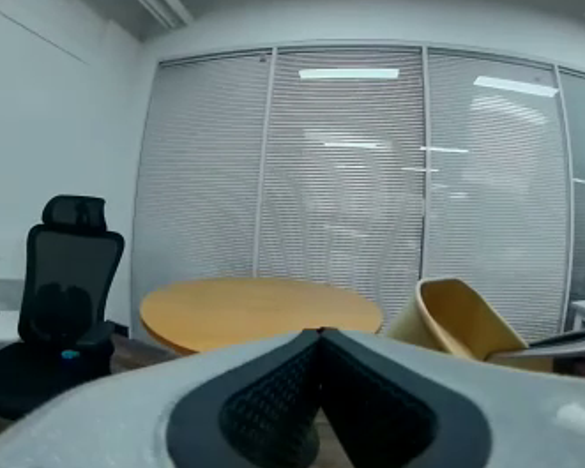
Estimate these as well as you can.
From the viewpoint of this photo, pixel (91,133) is 5.7 feet away.
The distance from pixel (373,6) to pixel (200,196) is 6.5 feet.
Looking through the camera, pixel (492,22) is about 4.3 feet away.
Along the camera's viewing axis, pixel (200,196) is 6.4 feet out.
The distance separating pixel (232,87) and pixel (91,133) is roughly 3.8 feet.
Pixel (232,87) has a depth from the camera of 6.1 feet.
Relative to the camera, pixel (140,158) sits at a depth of 6.8 feet.
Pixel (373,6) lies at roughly 5.1 feet from the camera.
